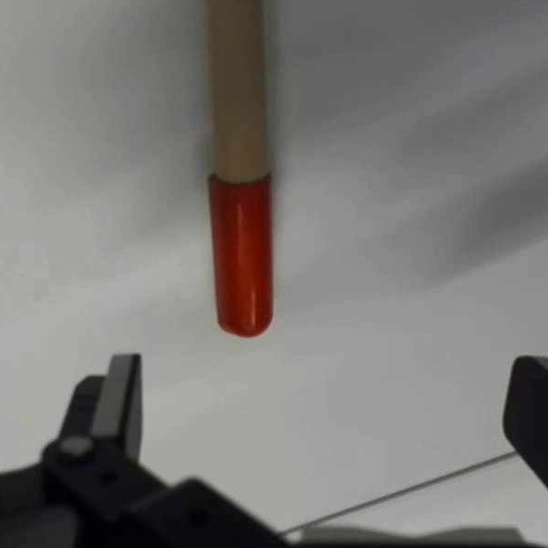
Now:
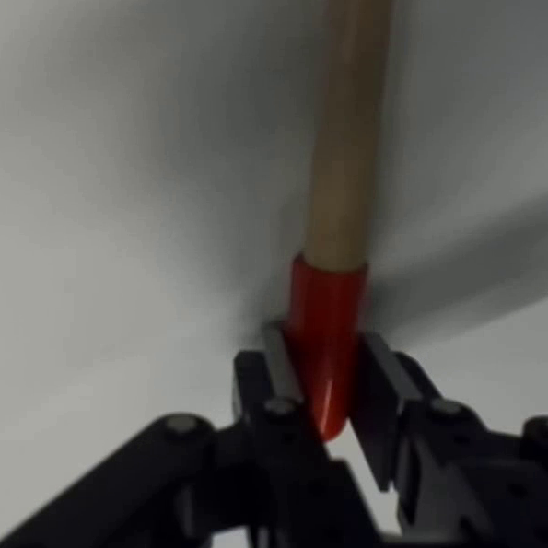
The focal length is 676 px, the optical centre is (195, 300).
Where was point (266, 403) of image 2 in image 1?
on the gripper
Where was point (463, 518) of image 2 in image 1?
on the gripper
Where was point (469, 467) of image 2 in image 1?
on the gripper
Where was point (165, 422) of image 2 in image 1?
on the gripper
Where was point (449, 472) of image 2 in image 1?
on the gripper
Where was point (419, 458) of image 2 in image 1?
on the gripper
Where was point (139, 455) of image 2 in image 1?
on the gripper
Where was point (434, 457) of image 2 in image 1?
on the gripper
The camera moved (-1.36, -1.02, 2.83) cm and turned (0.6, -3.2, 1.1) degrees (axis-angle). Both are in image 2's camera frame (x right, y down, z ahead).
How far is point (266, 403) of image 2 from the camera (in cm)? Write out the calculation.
Same point in image 1: it moves with the camera, so can't triangulate
Depth by eye: about 12.9 cm
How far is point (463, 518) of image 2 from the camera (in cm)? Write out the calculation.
Same point in image 1: it moves with the camera, so can't triangulate
Depth by eye: about 10.4 cm
